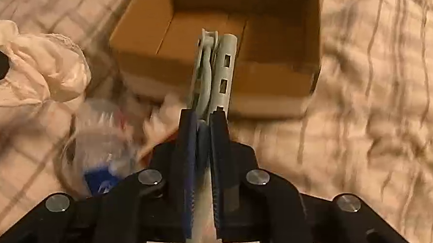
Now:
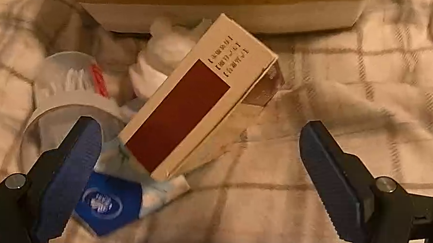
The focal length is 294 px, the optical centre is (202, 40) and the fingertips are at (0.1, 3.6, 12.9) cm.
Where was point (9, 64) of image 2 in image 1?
[59, 98]
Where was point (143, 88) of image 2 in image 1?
[151, 133]
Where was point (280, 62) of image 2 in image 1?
[244, 134]
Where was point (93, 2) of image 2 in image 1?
[127, 73]
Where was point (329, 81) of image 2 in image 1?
[274, 150]
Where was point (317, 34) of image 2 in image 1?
[274, 120]
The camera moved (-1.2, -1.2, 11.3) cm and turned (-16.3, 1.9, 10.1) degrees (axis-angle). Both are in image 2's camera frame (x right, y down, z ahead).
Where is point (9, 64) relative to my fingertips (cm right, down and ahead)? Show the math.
Match in image 1: (59, 98)
Lens distortion: too large to triangulate
Depth by eye ~ 20.1 cm
Right of the camera ~ -15.6 cm
Down from the camera ~ 2.0 cm
From the fingertips = (right, down, depth) - fingertips = (-15.6, 2.0, 20.1) - (0.1, 3.6, 12.9) = (-15.7, -1.6, 7.2) cm
Between the fingers? no
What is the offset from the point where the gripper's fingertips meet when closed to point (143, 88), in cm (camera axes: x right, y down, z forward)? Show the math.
Match in image 1: (151, 133)
Lens distortion: too large to triangulate
Depth by eye ~ 19.1 cm
Right of the camera = (x - centre x) * depth / focal length = (143 - 202) * 19.1 / 294 = -3.8 cm
Down from the camera = (y - centre y) * depth / focal length = (88 - 40) * 19.1 / 294 = 3.1 cm
From the fingertips = (right, down, depth) - fingertips = (-3.8, 3.1, 19.1) - (0.1, 3.6, 12.9) = (-3.9, -0.5, 6.2) cm
Between the fingers? no
